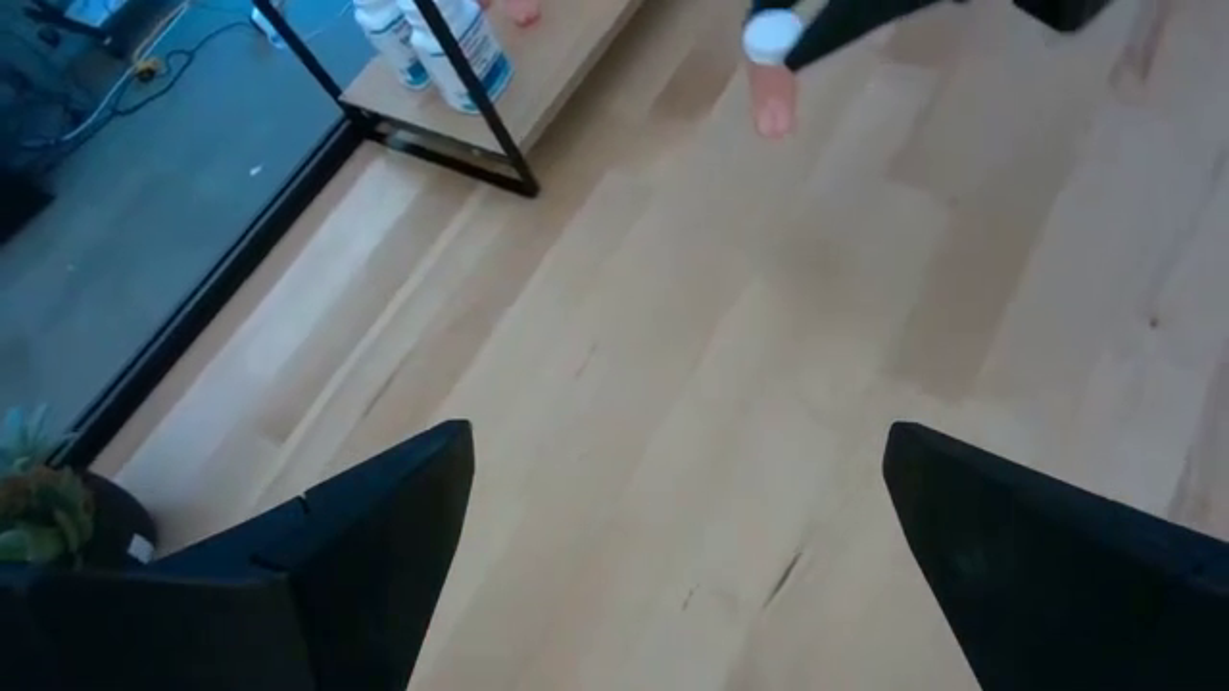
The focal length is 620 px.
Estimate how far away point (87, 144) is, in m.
2.342
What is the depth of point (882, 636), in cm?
29.4
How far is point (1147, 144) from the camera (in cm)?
36.7
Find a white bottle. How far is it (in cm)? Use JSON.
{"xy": [394, 48], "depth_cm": 46.5}
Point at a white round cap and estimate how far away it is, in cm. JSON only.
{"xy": [774, 27], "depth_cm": 28.8}
